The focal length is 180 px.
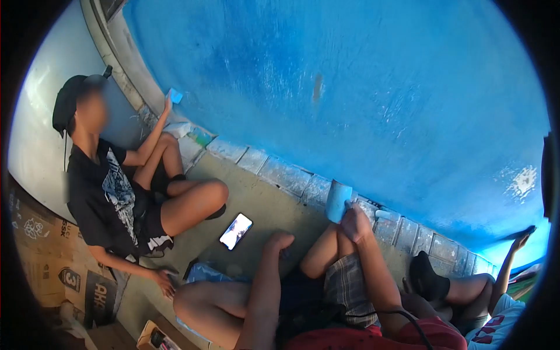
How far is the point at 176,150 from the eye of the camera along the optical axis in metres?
0.770

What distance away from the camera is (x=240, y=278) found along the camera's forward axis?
1.585ft

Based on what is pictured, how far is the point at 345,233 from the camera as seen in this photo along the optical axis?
48.0cm

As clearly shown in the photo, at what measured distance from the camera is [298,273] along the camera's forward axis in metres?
0.508

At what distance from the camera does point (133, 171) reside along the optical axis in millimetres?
682

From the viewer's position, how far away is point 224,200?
574mm

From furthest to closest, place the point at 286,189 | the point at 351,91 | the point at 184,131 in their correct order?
the point at 184,131 → the point at 286,189 → the point at 351,91

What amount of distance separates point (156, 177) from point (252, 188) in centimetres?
50.3

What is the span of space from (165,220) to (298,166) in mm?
580

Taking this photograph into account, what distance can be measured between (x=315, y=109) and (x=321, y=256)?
43.0 centimetres

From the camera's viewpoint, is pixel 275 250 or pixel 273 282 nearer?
pixel 273 282

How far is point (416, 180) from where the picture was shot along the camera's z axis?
1.464 ft

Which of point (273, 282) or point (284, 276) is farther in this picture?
point (284, 276)

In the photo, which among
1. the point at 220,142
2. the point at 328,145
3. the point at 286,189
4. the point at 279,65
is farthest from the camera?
the point at 220,142

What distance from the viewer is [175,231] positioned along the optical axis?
554 millimetres

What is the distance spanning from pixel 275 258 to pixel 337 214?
22.4cm

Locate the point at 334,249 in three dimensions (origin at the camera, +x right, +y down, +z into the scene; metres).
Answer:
(0.156, 0.214, 0.491)

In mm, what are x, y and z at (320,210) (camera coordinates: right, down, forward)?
(148, 126, 679)

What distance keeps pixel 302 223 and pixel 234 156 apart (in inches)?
17.13

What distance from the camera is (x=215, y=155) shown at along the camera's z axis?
82.6 cm

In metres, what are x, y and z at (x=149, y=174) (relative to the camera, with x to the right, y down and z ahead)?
(-0.622, -0.016, 0.673)

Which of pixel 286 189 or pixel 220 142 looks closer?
pixel 286 189

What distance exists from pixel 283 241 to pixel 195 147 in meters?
0.727
